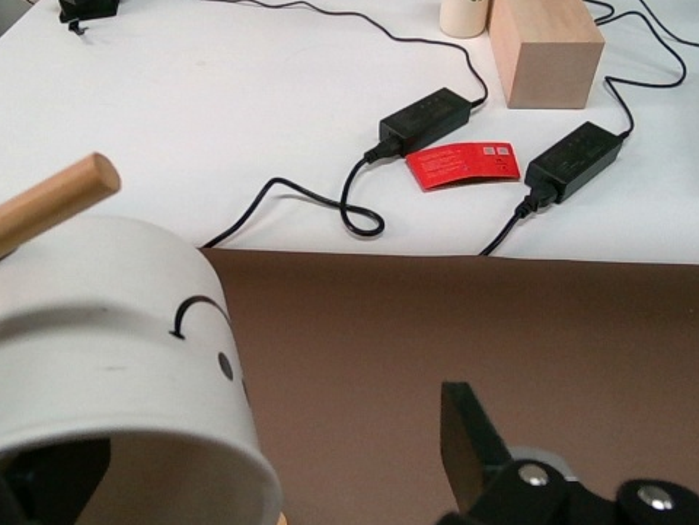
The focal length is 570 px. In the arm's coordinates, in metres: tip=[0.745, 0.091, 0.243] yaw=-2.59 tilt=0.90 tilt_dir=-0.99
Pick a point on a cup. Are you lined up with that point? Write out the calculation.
Cup: at (77, 366)
Spot straight below the gripper: below the image
Gap right in the image ~ -0.043 m
Gap up in the image ~ -0.010 m, ignoring height (the point only appears above the landing spot because of the viewpoint)
Image right, in the arm's axes = (cos(yaw), sin(yaw)) = (cos(-2.59), sin(-2.59)) = (-0.852, -0.524)
Image up, in the arm's axes = (-sin(yaw), cos(yaw)) = (0.524, -0.852)
Move = gap right * image right + gap up * image up = -0.043 * (-0.852, -0.524) + (-0.010) * (0.524, -0.852) = (0.031, 0.031) m
Target = tip + move = (0.745, 0.091) + (0.031, 0.031) = (0.776, 0.122) m
Length of the move = sqrt(0.031**2 + 0.031**2) = 0.044 m
Lined up (within 0.02 m)? 0.044 >= 0.02, so no
